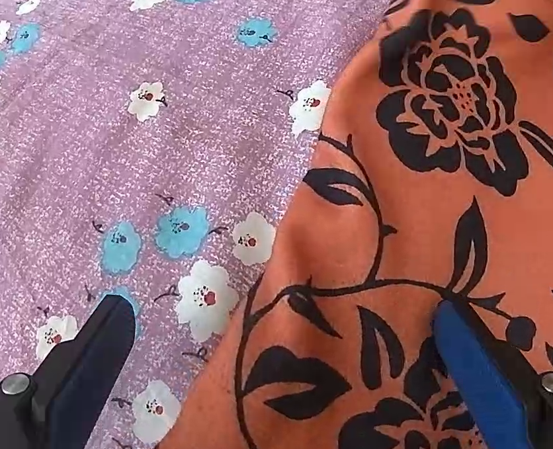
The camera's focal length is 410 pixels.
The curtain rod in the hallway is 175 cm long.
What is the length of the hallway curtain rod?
The hallway curtain rod is 175 cm long.
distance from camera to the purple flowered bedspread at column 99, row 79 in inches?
7.1 inches
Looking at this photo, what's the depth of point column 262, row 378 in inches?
3.6 inches
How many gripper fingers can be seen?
Two
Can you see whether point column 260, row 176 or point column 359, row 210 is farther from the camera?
point column 260, row 176
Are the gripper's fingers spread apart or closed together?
Spread apart
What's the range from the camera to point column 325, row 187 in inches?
4.7 inches
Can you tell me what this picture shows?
An orange cloth with a black floral pattern lies on a purple fabric with white and blue flowers, with two gripper fingers at the bottom of the view.
